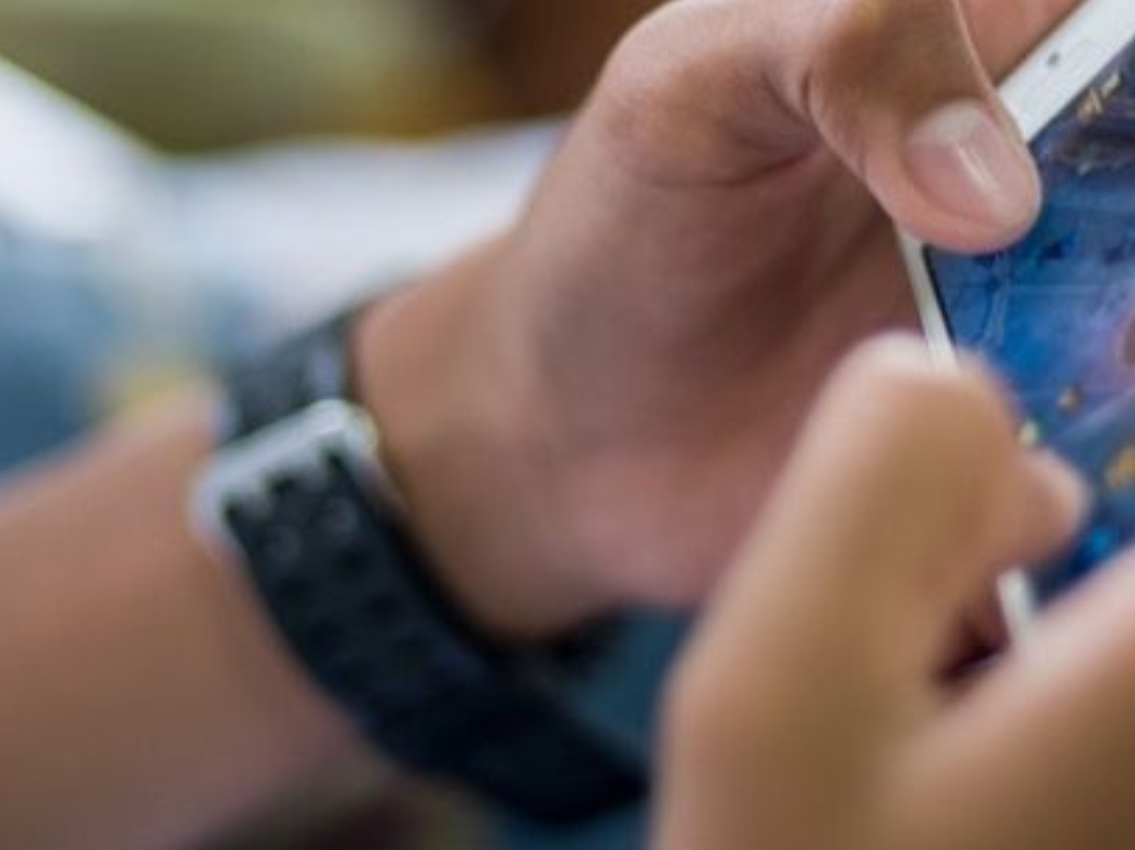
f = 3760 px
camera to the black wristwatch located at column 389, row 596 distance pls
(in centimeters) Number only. 44.9
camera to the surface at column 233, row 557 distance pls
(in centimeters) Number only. 45.9
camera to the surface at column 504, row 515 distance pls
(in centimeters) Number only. 44.3
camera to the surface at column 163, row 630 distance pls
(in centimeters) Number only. 46.6
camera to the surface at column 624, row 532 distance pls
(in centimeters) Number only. 42.8
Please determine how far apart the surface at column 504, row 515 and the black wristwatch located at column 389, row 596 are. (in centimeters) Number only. 1.8
